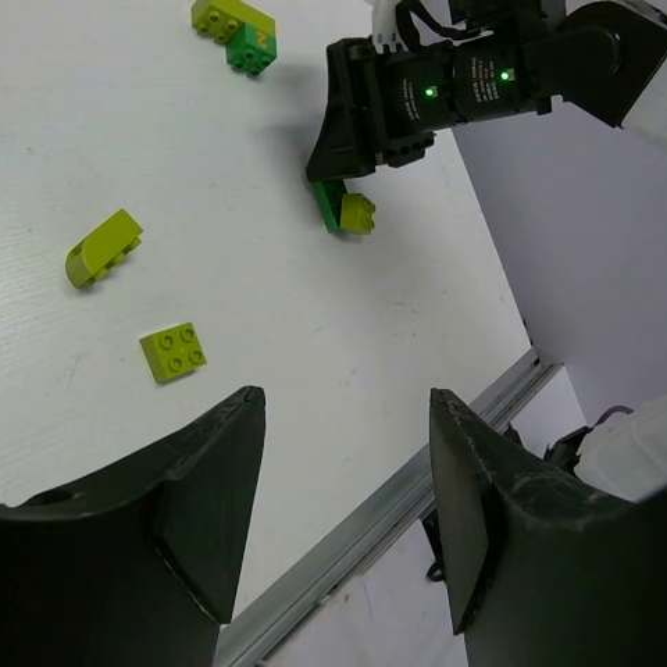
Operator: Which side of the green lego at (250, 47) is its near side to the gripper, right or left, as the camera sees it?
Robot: right
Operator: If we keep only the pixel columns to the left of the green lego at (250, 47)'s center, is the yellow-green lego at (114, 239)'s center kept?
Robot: yes
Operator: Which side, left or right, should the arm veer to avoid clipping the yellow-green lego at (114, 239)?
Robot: right
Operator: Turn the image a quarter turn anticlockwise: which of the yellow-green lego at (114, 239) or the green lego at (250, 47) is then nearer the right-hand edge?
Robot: the yellow-green lego
